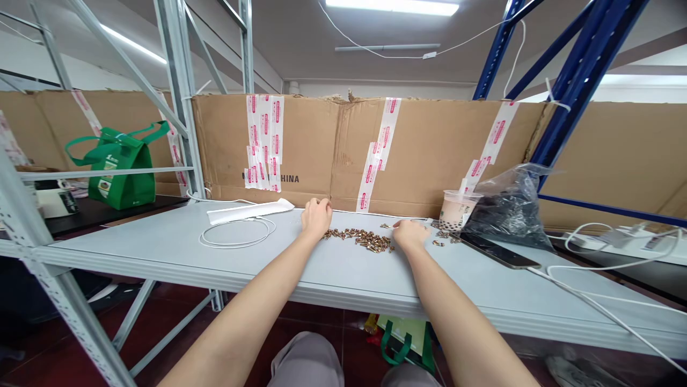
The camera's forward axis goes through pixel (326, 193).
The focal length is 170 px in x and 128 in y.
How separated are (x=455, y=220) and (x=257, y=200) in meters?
0.687

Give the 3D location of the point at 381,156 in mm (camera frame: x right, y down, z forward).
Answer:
(180, -161, 553)

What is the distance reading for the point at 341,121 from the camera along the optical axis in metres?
0.535

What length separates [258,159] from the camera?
1.987 ft

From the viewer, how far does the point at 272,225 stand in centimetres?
46.3

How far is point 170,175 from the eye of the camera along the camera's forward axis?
68.1 centimetres

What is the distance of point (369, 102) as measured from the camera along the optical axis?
1.656 feet

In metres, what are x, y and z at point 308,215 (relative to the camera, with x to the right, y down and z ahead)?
(-0.042, 0.067, 0.380)

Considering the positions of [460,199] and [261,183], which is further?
[261,183]

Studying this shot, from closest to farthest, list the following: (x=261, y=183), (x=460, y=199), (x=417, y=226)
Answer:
(x=417, y=226) → (x=460, y=199) → (x=261, y=183)

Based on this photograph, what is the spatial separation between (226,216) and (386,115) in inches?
24.75

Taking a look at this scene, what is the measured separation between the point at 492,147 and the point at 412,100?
1.015ft

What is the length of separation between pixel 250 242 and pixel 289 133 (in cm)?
45.4

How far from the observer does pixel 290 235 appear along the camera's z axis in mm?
419

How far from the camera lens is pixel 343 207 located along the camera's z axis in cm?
62.8

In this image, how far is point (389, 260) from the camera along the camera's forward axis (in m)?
0.349

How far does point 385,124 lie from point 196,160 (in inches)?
26.98

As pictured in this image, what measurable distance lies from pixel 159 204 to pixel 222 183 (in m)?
0.235

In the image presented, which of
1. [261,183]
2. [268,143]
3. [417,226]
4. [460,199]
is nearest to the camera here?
[417,226]

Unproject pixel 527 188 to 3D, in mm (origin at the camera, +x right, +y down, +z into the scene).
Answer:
(541, -17, 453)

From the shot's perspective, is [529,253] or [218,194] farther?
[218,194]

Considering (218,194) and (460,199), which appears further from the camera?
(218,194)

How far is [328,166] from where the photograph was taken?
0.590 meters
